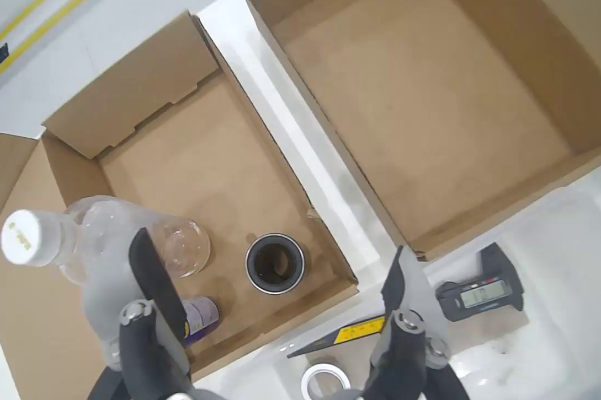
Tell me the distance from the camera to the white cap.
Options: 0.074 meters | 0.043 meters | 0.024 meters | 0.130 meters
0.130 meters
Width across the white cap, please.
0.033 meters
